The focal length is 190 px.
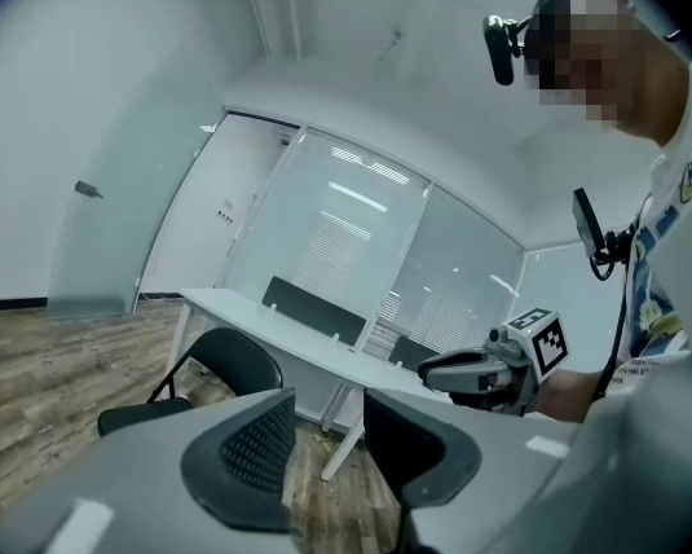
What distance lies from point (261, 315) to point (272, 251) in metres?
0.543

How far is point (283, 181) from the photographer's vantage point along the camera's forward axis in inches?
60.00

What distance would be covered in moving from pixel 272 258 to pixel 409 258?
1098 millimetres

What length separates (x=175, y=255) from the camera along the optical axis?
1.988 meters

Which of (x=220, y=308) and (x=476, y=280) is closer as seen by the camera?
(x=220, y=308)

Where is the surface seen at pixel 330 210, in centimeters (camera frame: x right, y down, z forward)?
(-11.9, -53.9, 153.9)

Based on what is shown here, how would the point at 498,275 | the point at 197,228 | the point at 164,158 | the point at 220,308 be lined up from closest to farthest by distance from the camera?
1. the point at 220,308
2. the point at 164,158
3. the point at 498,275
4. the point at 197,228

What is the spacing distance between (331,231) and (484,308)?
1.551 metres

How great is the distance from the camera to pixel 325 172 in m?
1.565

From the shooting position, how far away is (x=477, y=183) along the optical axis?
1721 millimetres

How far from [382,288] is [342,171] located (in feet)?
3.398

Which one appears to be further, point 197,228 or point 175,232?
point 197,228

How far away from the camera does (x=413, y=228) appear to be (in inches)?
63.08

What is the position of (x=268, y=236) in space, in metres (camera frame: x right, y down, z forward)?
(-0.610, -0.334, 1.468)

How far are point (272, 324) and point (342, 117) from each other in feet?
6.435

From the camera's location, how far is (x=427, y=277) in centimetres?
158.3

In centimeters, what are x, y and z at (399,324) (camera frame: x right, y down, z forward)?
(43.2, 37.5, 152.2)

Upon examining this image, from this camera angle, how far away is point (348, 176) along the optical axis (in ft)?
5.190

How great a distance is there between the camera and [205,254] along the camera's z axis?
2596 millimetres

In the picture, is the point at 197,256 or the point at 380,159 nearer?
the point at 380,159

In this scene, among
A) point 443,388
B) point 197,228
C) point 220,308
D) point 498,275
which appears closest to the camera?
point 443,388

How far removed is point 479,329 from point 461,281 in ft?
1.613

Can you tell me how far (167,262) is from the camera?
1.891 metres
